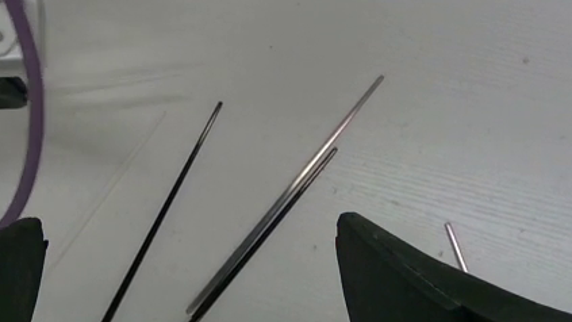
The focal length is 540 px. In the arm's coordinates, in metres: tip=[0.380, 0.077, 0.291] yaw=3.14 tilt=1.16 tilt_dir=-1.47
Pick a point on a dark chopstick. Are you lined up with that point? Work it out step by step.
Dark chopstick: at (165, 209)
Going straight down, the gripper lands at: (289, 276)
Gap right in the picture: about -0.095 m
Gap up in the picture: about 0.056 m
Picture right, in the arm's axes = (cos(yaw), sin(yaw)) = (cos(3.14), sin(3.14)) = (-1.000, 0.002)
Picture up, in the arm's axes = (-sin(yaw), cos(yaw)) = (-0.002, -1.000)
Move = gap right * picture right + gap up * picture up = -0.095 * (-1.000, 0.002) + 0.056 * (-0.002, -1.000) = (0.095, -0.056) m
Goal = tip + move = (0.380, 0.077) + (0.095, -0.056) = (0.475, 0.021) m
Distance to move = sqrt(0.095^2 + (-0.056)^2) = 0.110 m
Lined up (within 0.02 m)? 0.110 >= 0.02, so no
